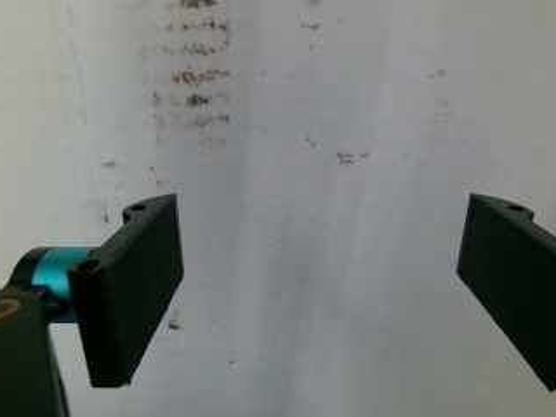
Q: How far from the camera would you say point (92, 155) is?
A: 20.5 cm.
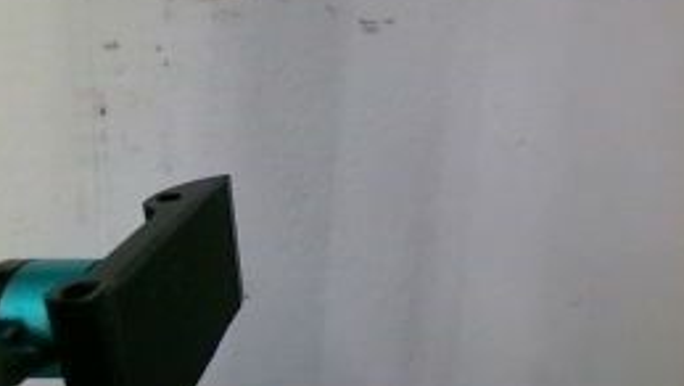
Q: How far from the camera would you say point (450, 40) is?
A: 26.8 cm.
